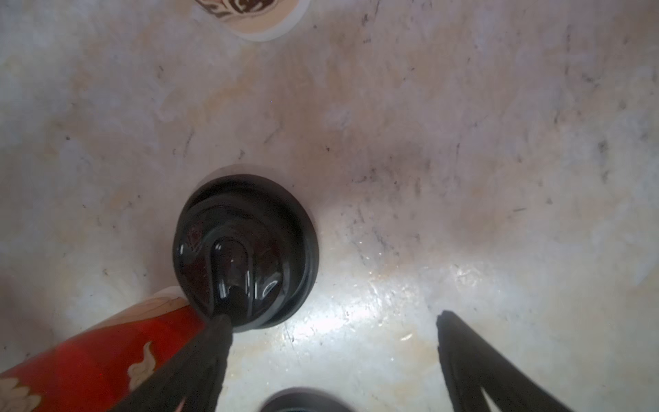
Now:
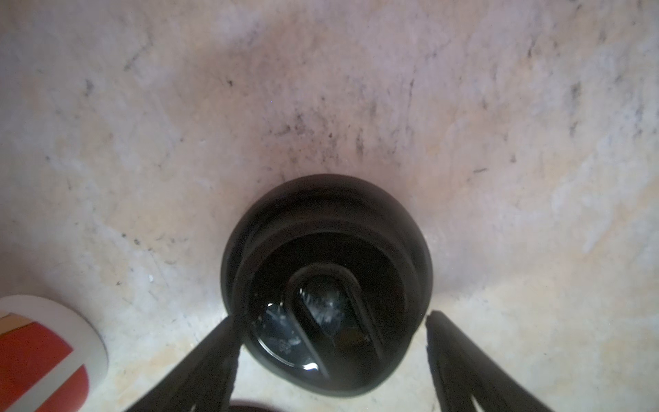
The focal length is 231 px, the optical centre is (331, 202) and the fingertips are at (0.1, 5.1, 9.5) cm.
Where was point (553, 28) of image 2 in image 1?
[575, 101]
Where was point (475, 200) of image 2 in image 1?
[517, 234]
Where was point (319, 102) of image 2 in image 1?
[388, 160]
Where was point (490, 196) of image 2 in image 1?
[530, 231]
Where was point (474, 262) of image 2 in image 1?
[519, 287]
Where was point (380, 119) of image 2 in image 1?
[433, 171]
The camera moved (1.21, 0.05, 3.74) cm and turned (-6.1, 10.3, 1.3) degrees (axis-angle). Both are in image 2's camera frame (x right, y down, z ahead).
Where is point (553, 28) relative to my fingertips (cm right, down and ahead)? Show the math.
Match in image 1: (575, 101)
Lens distortion: small
With the camera's turn undone = (575, 101) rotated by (6.1, -10.3, -1.3) degrees = (507, 84)
Parallax in y = 84 − 28 = 56 px
Pixels from centre = 84 − 202 = -118 px
Depth = (focal length × move down − pixels from centre × move ahead) ÷ parallax = (231 × 0.05 − (-118) × 3.74) ÷ 56 = (11.55 − (-441.32)) ÷ 56 = 452.87 ÷ 56 = 8.1 cm
Right of the camera ≈ 7.8 cm
Down from the camera ≈ -5.7 cm
From the fingertips = (right, down, depth) − fingertips = (7.8, -5.7, 8.1) − (0.1, 5.1, 9.5) = (7.7, -10.8, -1.4) cm
Would the fingertips close on that exact spot? no
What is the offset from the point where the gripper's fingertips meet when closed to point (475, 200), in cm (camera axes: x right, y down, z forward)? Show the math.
Match in image 1: (517, 234)
Lens distortion: small
With the camera's turn undone = (517, 234) rotated by (6.1, -10.3, -1.3) degrees = (456, 204)
Parallax in x = 456 − 475 = -19 px
Pixels from centre = 456 − 331 = 125 px
Depth = (focal length × move right − pixels from centre × move ahead) ÷ parallax = (231 × 1.21 − 125 × 3.74) ÷ (-19) = (279.51 − 467.5) ÷ (-19) = -187.99 ÷ (-19) = 9.9 cm
Right of the camera = (x − centre x) × depth ÷ focal length = (475 − 331) × 9.9 ÷ 231 = 6.2 cm
Down from the camera = (y − centre y) × depth ÷ focal length = (200 − 202) × 9.9 ÷ 231 = -0.1 cm
From the fingertips = (right, down, depth) − fingertips = (6.2, -0.1, 9.9) − (0.1, 5.1, 9.5) = (6.1, -5.2, 0.4) cm
Would the fingertips close on that exact spot? no
